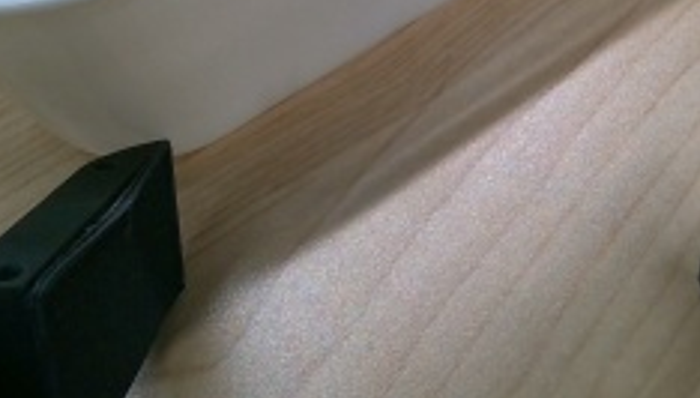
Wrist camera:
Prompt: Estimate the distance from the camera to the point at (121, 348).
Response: 0.079 m

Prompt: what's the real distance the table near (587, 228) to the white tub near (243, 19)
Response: 0.066 m

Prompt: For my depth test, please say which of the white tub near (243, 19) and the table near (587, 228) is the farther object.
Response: The table

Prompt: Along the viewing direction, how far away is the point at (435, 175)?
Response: 0.113 m

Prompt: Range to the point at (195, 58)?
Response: 0.080 m

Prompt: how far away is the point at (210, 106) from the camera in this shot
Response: 0.086 m

